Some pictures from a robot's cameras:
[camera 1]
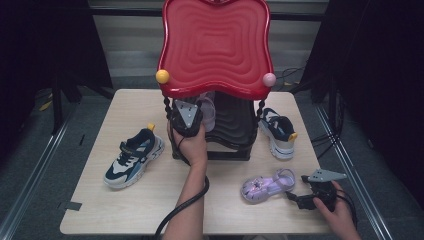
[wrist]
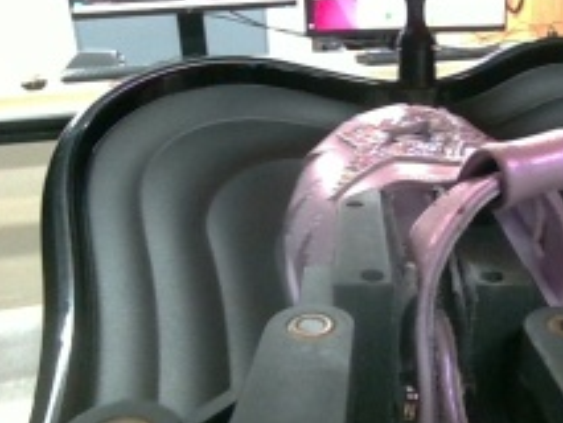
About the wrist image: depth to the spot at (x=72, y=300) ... 17.4 centimeters
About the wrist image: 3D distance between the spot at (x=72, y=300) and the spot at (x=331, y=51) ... 162.3 centimeters
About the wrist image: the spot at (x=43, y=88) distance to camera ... 130.3 centimeters
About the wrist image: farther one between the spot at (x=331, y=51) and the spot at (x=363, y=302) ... the spot at (x=331, y=51)
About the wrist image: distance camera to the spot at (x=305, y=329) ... 7.1 centimeters
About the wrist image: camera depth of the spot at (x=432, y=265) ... 8.5 centimeters
